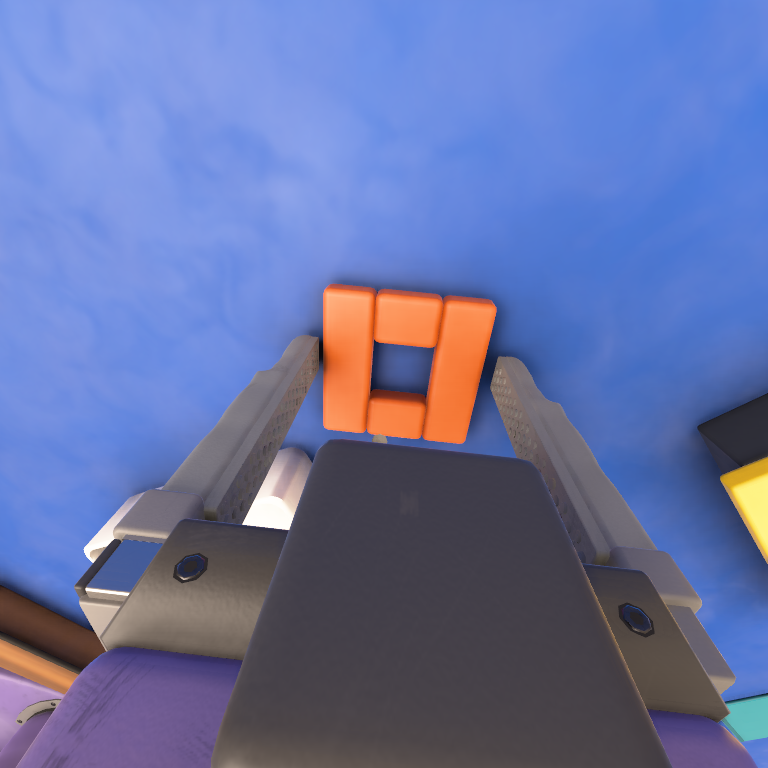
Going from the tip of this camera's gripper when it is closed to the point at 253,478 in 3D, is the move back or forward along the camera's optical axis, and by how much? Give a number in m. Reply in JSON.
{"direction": "back", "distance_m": 0.069}

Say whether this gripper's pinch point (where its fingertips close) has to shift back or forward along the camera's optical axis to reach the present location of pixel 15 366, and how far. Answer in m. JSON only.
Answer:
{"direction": "forward", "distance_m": 0.022}

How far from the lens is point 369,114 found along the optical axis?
12.8 centimetres

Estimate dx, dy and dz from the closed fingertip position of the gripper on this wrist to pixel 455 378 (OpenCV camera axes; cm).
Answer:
(2.2, 0.7, -0.6)

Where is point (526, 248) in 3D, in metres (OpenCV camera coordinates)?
(0.057, -0.054, 0.145)

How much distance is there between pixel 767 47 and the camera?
11.2cm

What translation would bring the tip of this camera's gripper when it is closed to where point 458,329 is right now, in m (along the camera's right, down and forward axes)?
(0.021, -0.013, -0.017)

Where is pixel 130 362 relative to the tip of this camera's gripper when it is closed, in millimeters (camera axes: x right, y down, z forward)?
(-139, -1, 16)

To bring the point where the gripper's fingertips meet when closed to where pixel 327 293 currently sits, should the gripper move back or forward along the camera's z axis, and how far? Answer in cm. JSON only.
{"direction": "back", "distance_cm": 2.0}

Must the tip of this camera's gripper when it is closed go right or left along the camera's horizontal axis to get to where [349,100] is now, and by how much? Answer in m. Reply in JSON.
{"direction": "left", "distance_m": 0.022}

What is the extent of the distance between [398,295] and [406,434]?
6.9cm

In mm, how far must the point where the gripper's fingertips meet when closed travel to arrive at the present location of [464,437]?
48

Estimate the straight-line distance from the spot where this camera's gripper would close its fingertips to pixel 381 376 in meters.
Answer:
0.016

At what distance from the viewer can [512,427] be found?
0.135 metres

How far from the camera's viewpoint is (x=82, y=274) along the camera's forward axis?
0.163m

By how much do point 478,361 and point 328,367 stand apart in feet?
0.218

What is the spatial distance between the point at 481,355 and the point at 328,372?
0.224 feet

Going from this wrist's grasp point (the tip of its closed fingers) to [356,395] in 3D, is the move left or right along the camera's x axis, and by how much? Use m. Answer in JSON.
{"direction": "left", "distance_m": 0.023}

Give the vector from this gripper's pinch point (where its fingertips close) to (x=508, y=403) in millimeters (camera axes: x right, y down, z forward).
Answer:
(38, 17, -28)

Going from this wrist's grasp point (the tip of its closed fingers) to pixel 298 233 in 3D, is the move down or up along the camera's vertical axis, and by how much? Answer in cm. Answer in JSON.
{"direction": "up", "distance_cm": 5.2}
